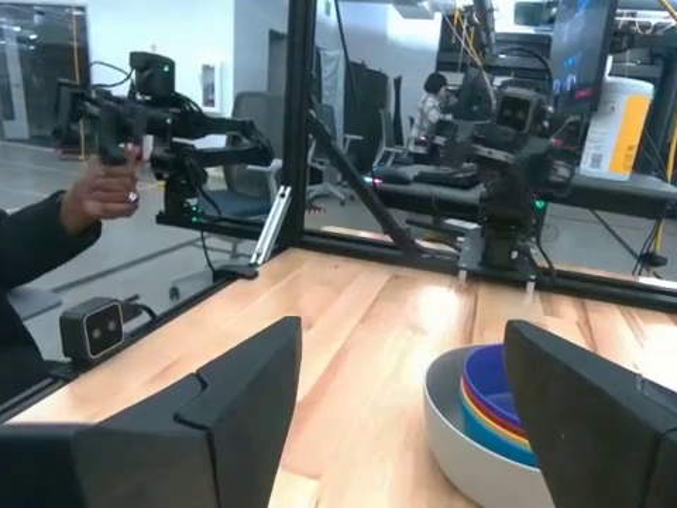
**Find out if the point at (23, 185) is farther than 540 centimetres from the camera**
Nope

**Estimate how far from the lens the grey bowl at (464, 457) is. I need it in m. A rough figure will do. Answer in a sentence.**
From the viewpoint of this photo, the grey bowl at (464, 457) is 0.30 metres away.

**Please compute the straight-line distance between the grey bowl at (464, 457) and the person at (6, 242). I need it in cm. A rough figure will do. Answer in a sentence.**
Going straight from the grey bowl at (464, 457) to the person at (6, 242) covers 75 centimetres.

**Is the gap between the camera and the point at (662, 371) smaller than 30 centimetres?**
Nope

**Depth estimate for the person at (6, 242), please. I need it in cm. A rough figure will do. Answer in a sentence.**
The z-distance from the camera to the person at (6, 242) is 73 centimetres.

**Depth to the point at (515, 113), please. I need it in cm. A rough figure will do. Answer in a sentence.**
From where the picture was taken, the point at (515, 113) is about 57 centimetres away.

